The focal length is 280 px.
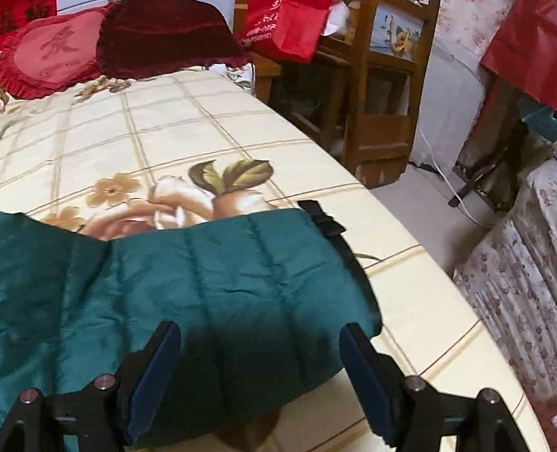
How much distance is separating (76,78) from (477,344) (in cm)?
100.0

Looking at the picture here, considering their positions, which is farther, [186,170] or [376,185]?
[376,185]

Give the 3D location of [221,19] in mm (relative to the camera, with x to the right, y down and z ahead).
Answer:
(-184, -756, 799)

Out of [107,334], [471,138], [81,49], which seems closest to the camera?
[107,334]

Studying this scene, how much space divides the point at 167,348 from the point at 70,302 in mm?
95

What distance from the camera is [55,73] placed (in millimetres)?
533

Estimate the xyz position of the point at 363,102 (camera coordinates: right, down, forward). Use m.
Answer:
(0.269, -0.391, 0.795)

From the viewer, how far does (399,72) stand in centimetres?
85.0

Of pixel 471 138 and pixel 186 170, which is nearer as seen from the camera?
pixel 186 170

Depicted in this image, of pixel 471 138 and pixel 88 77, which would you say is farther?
pixel 471 138

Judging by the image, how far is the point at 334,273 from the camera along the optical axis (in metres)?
0.17

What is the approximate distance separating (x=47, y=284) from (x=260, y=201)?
7.56 inches

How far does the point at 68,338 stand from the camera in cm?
11.8

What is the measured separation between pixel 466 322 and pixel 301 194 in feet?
0.66

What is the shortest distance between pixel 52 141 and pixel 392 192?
112.5cm

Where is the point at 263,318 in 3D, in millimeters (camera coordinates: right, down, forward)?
(-8, 53, 156)

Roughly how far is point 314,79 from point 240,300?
94.3 cm

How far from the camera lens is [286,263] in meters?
0.18

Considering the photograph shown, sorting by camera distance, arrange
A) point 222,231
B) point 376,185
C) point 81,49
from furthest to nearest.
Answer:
1. point 376,185
2. point 81,49
3. point 222,231

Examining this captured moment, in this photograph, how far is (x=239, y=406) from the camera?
4.89 inches

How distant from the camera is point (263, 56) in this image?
0.81m

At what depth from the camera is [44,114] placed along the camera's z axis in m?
0.38

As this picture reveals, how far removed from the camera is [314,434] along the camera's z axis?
131 mm
